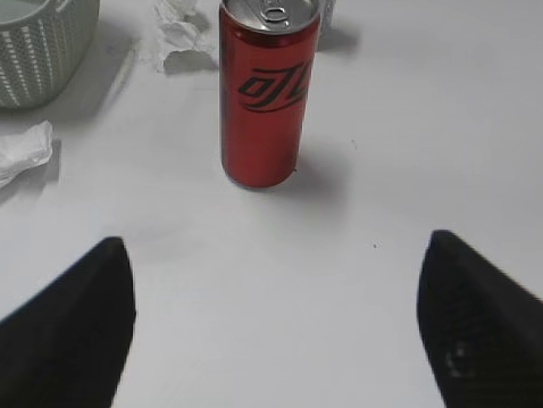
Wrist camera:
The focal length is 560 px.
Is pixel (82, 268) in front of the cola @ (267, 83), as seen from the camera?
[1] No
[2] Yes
2
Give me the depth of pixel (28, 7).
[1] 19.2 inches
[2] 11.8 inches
1
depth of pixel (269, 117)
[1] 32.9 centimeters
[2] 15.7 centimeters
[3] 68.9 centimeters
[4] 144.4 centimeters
1
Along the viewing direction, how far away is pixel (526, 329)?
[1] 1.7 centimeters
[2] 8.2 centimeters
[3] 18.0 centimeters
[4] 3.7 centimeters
2
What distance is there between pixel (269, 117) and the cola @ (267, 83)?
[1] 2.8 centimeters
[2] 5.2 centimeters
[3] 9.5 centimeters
1
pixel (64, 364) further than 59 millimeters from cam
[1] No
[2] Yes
2
